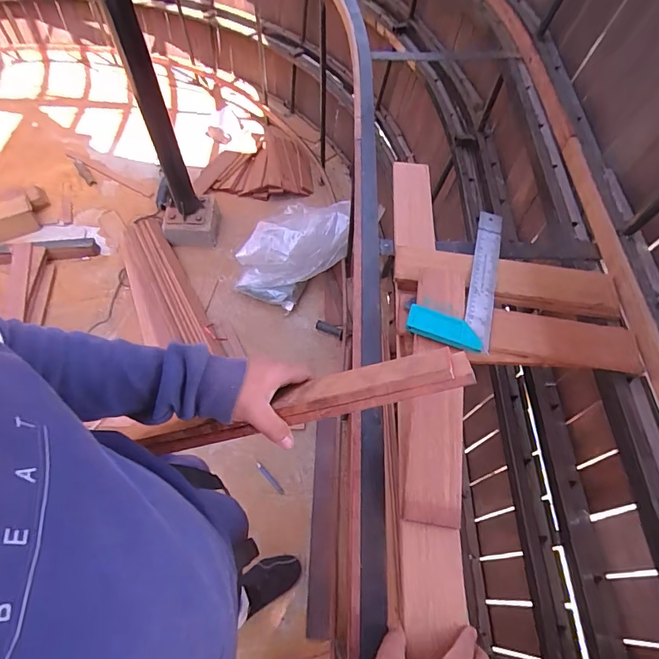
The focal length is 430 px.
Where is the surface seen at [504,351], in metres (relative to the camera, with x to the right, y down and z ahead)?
(0.237, 0.030, 0.581)

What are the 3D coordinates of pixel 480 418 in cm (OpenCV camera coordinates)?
(35.4, 20.7, 100.1)

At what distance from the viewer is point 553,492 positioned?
28.74 inches

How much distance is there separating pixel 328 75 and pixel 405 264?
5.384ft

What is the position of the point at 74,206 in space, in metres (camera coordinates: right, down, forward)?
(-1.092, -0.528, 1.832)

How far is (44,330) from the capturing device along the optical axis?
421 millimetres

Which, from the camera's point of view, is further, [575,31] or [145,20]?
[145,20]

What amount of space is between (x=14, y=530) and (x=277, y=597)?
110.9 cm

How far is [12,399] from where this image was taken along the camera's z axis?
0.235 m

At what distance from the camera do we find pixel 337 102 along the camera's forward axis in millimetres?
1882

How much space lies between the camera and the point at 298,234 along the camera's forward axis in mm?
1470

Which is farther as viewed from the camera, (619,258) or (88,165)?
(88,165)

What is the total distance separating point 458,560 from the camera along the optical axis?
459 mm

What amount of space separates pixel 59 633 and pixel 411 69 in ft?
5.748

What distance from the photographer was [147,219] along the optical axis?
5.588 ft

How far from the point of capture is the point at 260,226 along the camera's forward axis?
1.536m

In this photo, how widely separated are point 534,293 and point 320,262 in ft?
3.192

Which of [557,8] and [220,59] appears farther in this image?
[220,59]

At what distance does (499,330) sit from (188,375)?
410 mm

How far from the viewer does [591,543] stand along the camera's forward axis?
68.1 cm

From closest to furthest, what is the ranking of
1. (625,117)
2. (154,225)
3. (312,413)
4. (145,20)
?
(312,413)
(625,117)
(154,225)
(145,20)

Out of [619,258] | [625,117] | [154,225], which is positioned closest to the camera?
[619,258]

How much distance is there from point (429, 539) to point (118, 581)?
0.329 metres
